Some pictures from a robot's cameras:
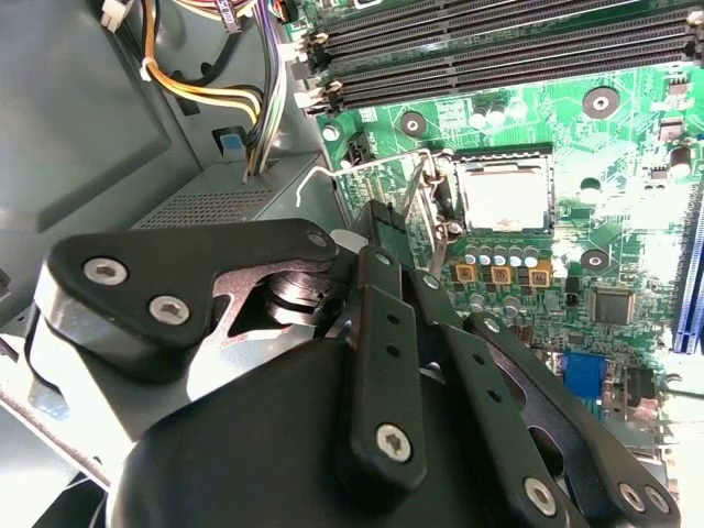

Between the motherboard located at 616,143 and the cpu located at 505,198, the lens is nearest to the motherboard.
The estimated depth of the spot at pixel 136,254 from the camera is 80 millimeters.
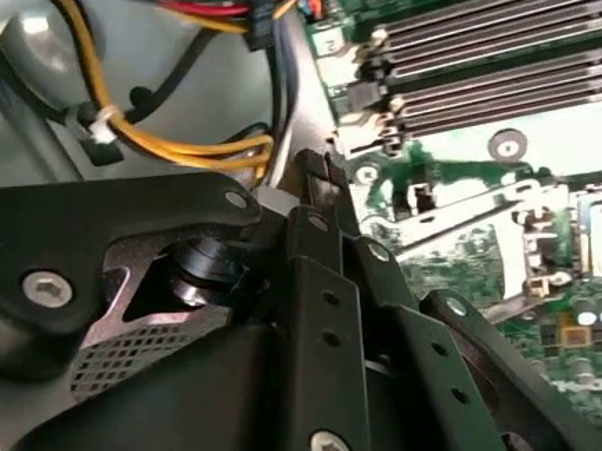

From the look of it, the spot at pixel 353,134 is 151 millimeters from the camera.
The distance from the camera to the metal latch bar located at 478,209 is 178 millimeters.
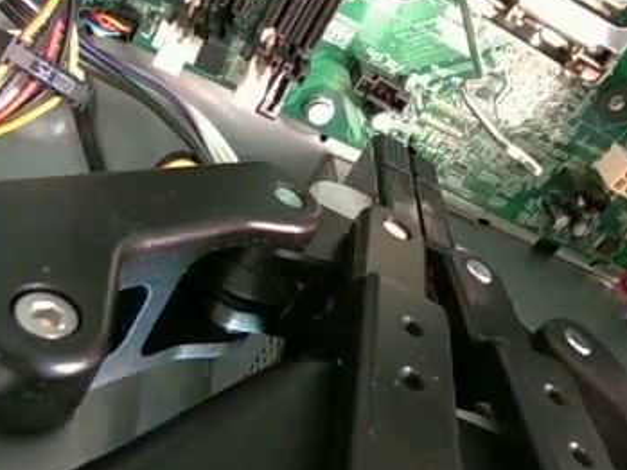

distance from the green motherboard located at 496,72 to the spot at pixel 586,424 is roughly 124 millimeters
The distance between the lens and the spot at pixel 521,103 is 198 millimeters.
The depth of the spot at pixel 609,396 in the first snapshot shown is 232 millimeters.
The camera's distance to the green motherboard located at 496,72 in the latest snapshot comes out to 192 millimeters.
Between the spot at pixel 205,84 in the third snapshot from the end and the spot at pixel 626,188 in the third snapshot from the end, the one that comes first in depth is the spot at pixel 626,188 in the third snapshot from the end.
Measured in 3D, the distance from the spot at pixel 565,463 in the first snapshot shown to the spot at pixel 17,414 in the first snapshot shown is 228 millimeters.
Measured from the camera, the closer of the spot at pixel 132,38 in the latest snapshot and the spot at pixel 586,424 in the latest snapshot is the spot at pixel 586,424 in the latest snapshot.
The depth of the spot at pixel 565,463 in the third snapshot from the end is 92 millimeters.
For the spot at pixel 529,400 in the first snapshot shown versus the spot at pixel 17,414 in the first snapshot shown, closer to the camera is the spot at pixel 529,400 in the first snapshot shown.
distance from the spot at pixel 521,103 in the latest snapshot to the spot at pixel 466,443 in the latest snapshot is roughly 134 millimeters
